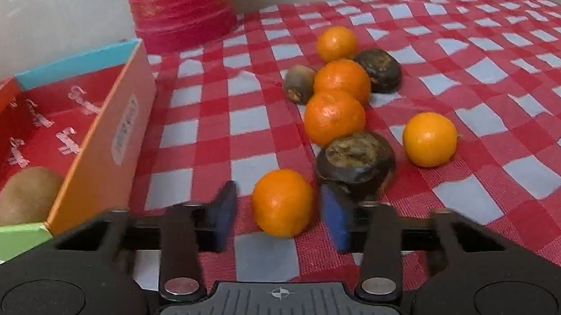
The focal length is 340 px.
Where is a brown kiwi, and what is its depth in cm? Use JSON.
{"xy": [299, 79], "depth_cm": 25.7}
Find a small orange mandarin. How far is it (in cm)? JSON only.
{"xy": [429, 133], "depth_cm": 17.4}
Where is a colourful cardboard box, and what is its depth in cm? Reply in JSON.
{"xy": [74, 115], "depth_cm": 30.1}
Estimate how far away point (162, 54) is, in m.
0.419
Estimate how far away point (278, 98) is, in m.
0.282
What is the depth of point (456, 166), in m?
0.179
